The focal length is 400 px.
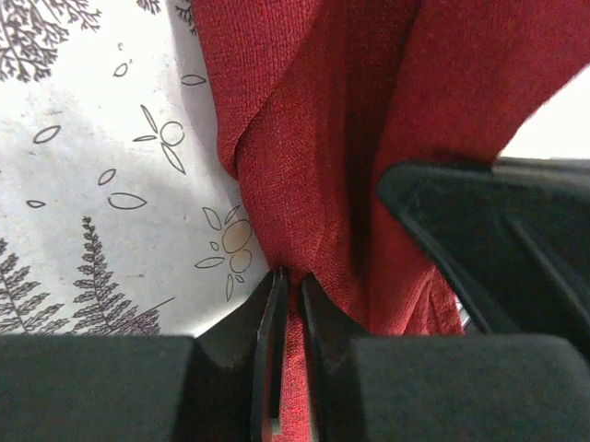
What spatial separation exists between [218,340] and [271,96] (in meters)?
0.062

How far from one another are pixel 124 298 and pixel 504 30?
0.113 m

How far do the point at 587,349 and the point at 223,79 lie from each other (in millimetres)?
109

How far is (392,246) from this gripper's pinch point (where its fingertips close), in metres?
0.040

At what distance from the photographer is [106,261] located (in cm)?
9.9

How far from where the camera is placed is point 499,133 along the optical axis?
0.096 metres

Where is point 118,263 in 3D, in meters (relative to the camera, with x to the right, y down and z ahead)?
(-0.045, 0.011, 0.102)

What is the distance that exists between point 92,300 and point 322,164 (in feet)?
0.240

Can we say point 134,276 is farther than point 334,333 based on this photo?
Yes

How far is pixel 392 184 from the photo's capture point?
0.371ft

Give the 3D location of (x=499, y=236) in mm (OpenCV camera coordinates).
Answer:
(51, 4, 99)

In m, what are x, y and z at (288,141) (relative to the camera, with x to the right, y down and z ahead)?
(-0.002, -0.022, 0.110)

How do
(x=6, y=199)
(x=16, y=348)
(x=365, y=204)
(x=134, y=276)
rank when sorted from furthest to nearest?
(x=365, y=204) > (x=134, y=276) > (x=6, y=199) > (x=16, y=348)

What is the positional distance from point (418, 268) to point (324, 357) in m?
0.068

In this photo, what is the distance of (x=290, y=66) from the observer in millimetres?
101

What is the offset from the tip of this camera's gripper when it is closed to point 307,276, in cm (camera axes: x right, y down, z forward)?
(0.6, -0.2, -1.7)

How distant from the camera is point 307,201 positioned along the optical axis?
0.399ft

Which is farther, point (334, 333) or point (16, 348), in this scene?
point (334, 333)

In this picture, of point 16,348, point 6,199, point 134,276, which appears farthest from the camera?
point 134,276

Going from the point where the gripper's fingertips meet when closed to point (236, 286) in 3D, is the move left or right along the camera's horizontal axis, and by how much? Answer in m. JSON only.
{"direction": "left", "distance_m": 0.019}

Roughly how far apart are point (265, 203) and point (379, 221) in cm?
4.0

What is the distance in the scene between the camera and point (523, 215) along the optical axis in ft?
0.309

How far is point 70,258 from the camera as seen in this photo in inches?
3.61

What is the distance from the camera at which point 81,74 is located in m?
0.083

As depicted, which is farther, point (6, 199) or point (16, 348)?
point (6, 199)

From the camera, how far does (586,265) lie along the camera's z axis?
0.088 metres
